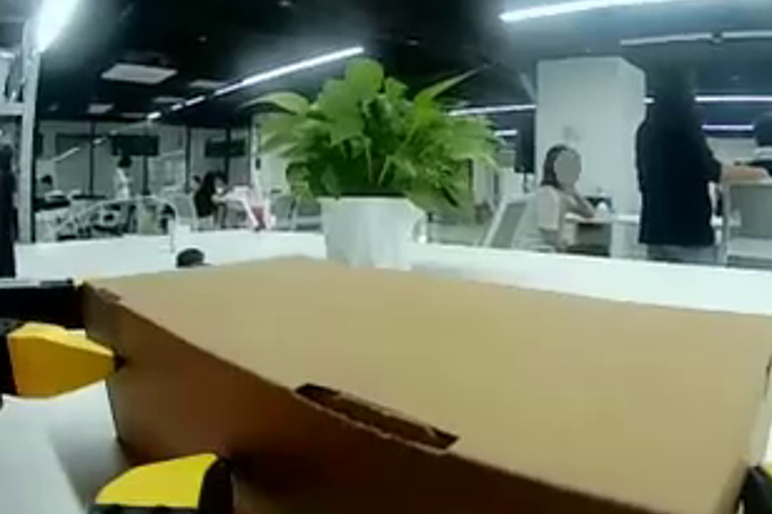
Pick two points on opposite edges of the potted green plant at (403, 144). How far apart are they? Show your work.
Physical span ≈ 26.7 cm
Edge pixels: (305, 197), (458, 116)
Span in pixels = √((458 - 305)² + (197 - 116)²) = 173 px
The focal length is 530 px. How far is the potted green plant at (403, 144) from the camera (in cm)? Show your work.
Depth = focal length · physical span / span in pixels = 530 · 26.7 / 173 = 81.8 cm
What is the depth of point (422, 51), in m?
4.93
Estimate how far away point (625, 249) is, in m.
3.45
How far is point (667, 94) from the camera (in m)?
2.28
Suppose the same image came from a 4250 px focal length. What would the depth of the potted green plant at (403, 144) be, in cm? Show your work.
Depth = focal length · physical span / span in pixels = 4250 · 26.7 / 173 = 655.9 cm
